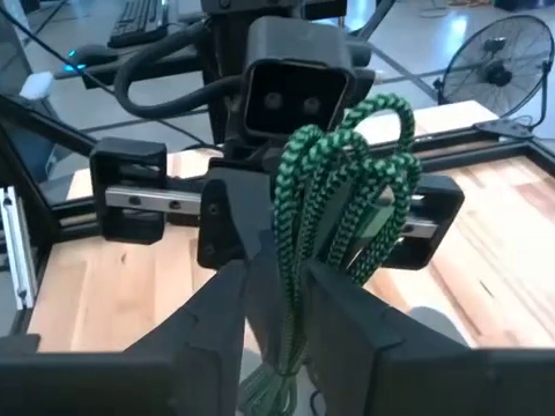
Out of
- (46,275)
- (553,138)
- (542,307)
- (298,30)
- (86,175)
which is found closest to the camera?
(298,30)

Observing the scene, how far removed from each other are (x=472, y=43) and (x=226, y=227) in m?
2.223

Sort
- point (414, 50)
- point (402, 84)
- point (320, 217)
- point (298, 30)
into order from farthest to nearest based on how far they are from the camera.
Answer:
point (414, 50) → point (402, 84) → point (298, 30) → point (320, 217)

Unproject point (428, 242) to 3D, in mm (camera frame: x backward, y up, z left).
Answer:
(-207, -18, -80)

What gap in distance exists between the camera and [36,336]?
389 mm

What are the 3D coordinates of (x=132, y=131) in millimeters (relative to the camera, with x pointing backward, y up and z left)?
(-2475, 525, 992)

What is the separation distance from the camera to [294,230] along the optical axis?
10.7 cm

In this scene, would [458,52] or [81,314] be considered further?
[458,52]

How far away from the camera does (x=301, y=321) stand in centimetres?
11.5

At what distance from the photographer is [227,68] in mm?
233

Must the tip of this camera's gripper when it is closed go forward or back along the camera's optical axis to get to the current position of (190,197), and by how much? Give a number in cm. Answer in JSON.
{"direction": "forward", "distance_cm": 8.1}

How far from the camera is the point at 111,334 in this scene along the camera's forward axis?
0.396m

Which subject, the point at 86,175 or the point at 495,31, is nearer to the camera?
the point at 86,175

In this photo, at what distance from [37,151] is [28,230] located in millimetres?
1186

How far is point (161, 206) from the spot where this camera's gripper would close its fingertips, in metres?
0.103

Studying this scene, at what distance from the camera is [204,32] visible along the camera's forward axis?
9.14 inches

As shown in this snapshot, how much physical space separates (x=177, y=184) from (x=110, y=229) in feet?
0.140

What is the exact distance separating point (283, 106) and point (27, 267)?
41.8cm

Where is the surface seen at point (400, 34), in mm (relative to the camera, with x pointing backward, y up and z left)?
(-3605, 1620, -1135)

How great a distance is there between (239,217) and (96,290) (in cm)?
36.6

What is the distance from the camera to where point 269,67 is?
165mm

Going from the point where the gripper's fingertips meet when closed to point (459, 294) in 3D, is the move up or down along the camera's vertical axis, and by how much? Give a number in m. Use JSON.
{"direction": "down", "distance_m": 0.075}

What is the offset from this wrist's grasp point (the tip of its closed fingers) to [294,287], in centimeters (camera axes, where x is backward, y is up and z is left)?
(-0.5, -0.5, -0.5)

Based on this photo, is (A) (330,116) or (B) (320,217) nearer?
(B) (320,217)

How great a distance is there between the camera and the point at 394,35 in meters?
3.588

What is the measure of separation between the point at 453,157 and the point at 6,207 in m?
0.624

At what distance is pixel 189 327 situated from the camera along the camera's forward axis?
0.208ft
